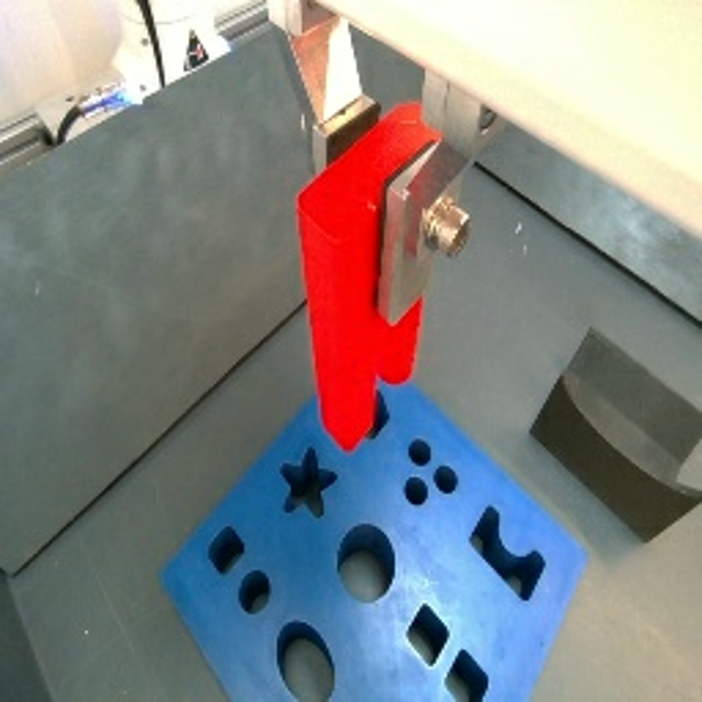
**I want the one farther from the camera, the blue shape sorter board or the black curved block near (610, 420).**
the black curved block

